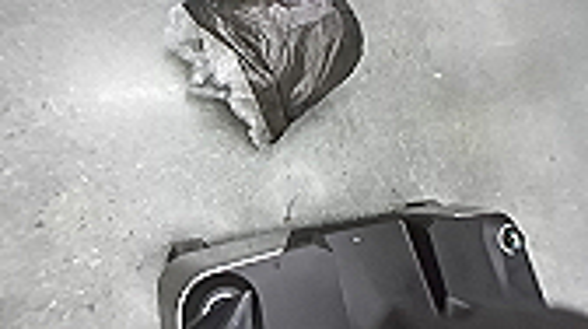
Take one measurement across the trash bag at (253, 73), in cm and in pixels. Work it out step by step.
True span ~ 34.8 cm
Edge pixels: (194, 73), (351, 73)
Span in the image = 351 - 194 = 157 px
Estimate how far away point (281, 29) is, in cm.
60.2
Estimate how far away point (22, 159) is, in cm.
59.6
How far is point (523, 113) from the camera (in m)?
1.184
